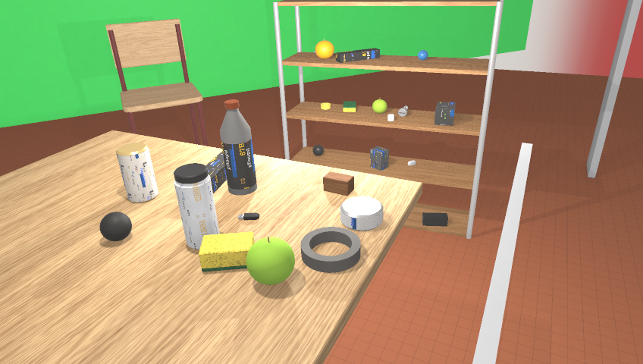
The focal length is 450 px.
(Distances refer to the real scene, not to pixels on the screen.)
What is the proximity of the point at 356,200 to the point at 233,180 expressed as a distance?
286mm

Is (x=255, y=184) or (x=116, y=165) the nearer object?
(x=255, y=184)

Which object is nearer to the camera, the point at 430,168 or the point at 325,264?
the point at 325,264

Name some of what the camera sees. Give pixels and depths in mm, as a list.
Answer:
- jar (196, 202): 787 mm
- can (137, 172): 972 mm
- block (338, 183): 998 mm
- bottle (237, 151): 974 mm

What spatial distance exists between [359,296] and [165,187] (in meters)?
0.575

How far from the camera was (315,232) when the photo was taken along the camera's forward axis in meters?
0.832

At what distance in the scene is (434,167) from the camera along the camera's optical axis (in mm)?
2103

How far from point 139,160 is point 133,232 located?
16.2 centimetres

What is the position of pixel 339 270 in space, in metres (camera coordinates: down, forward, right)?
(0.150, 0.763, 0.030)

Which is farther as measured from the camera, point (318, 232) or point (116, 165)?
point (116, 165)

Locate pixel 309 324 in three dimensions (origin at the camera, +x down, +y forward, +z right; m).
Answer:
(0.208, 0.659, -0.017)

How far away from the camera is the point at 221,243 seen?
30.90 inches

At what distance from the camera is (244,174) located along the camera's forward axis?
3.289 feet

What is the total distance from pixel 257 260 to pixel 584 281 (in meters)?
1.555

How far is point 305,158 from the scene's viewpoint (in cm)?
225.1

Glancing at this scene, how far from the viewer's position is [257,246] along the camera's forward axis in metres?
0.720

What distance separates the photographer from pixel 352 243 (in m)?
0.797

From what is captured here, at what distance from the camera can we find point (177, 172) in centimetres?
78.2
